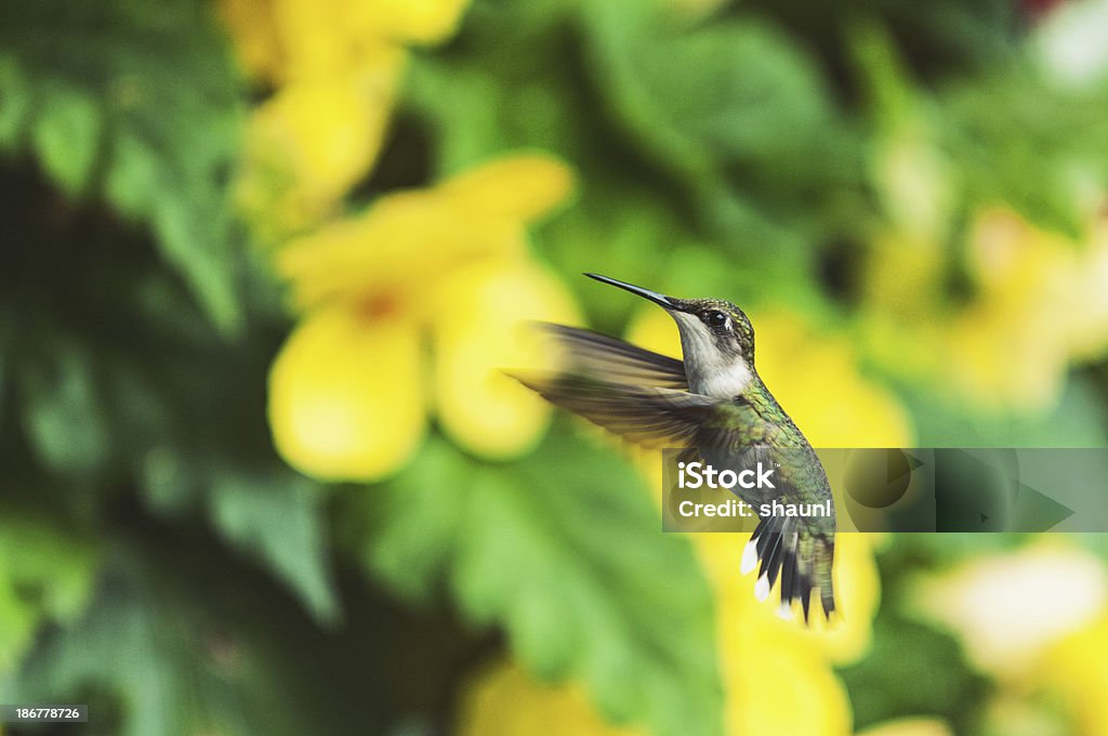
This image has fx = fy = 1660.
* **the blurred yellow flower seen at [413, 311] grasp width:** 7.4 centimetres
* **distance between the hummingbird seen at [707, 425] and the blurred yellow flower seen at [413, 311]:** 14.1 centimetres
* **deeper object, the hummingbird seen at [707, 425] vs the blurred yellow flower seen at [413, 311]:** The blurred yellow flower
